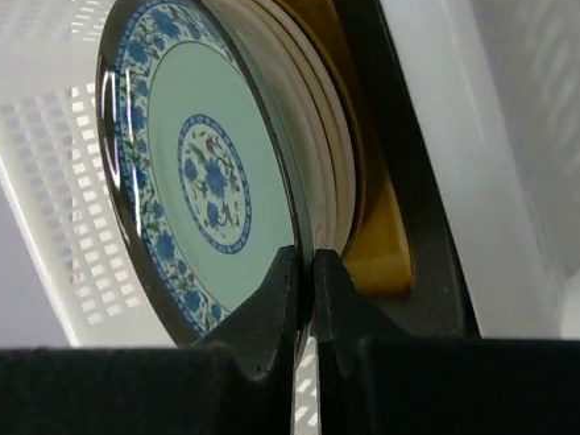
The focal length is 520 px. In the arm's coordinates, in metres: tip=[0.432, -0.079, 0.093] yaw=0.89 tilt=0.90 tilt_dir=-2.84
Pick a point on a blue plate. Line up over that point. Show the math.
Blue plate: pixel (206, 190)
Going straight down, the gripper lands at: (427, 202)
Error right in the image ≈ -0.058 m
Error up in the image ≈ 0.005 m
Image right, in the arm's axes = (cos(yaw), sin(yaw)) = (cos(0.89), sin(0.89)) = (0.629, 0.777)
Image up, in the arm's axes = (-sin(yaw), cos(yaw)) = (-0.777, 0.629)
Move = error right · image right + error up · image up = -0.058 · (0.629, 0.777) + 0.005 · (-0.777, 0.629) = (-0.040, -0.042) m
Target = tip + move = (0.432, -0.079) + (-0.040, -0.042) = (0.392, -0.121) m
Length of the move = √((-0.040)² + (-0.042)²) = 0.058 m
Lined up before the move (within 0.02 m)? 0.058 ≥ 0.02, so no
